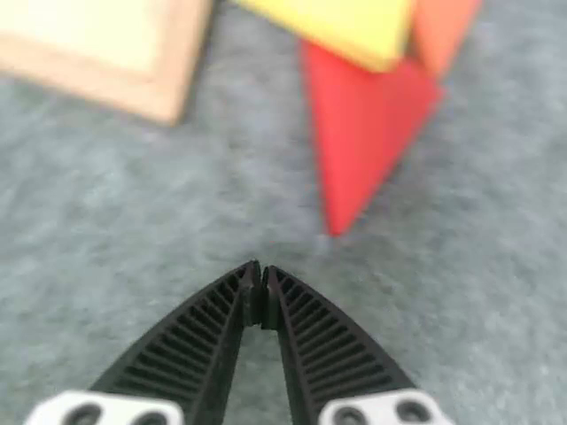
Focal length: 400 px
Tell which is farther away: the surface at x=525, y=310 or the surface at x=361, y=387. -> surface at x=525, y=310
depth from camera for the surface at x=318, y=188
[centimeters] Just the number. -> 13.4
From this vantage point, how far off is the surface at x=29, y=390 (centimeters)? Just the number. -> 11.1
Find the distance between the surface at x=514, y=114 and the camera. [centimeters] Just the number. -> 15.4
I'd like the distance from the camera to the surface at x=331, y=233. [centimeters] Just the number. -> 12.6
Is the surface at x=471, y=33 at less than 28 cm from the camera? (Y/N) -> Y
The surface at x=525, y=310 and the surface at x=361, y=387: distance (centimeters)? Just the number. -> 10.2
